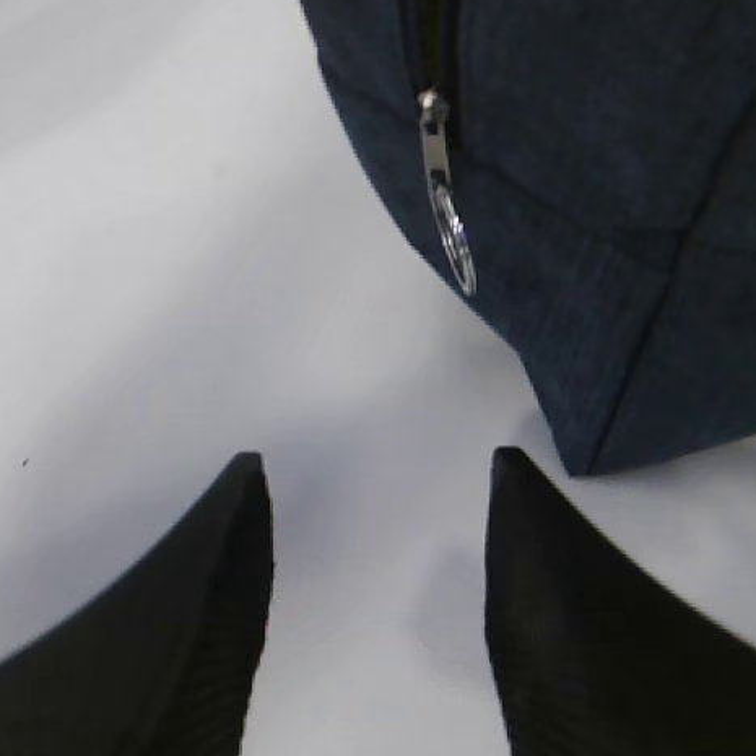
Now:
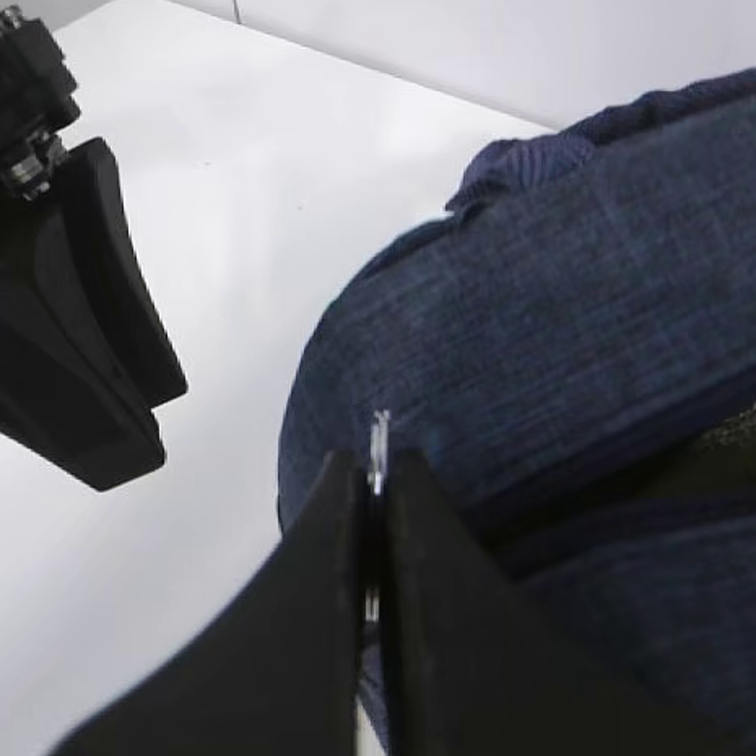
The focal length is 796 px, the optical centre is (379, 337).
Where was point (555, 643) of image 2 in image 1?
on the gripper
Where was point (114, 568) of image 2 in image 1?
[199, 295]
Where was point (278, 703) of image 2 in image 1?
on the gripper
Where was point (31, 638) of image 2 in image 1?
[124, 361]
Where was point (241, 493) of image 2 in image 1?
[319, 216]
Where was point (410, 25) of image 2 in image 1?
out of view
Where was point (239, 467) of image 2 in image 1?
[315, 196]
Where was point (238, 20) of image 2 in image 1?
out of view
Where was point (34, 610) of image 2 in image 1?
[125, 339]
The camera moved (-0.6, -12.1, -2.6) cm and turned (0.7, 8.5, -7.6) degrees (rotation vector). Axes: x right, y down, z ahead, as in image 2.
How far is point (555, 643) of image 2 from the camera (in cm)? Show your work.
Match in image 1: it moves with the camera, so can't triangulate
Depth ≈ 7.2 cm
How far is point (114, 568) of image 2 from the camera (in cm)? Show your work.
Match in image 1: (199, 295)
Lens distortion: small
With the camera's turn undone = (199, 295) rotated by (-0.7, -8.5, 7.6) degrees = (77, 270)
Shift in y = 270 − 568 = -298 px
Pixels from centre = 270 − 337 = -67 px
Depth = (focal length × move down − pixels from centre × move ahead) ÷ shift = (796 × (-12.1) − (-67) × (-2.6)) ÷ (-298) = (-9631.6 − 174.2) ÷ (-298) = -9805.8 ÷ (-298) = 32.9 cm
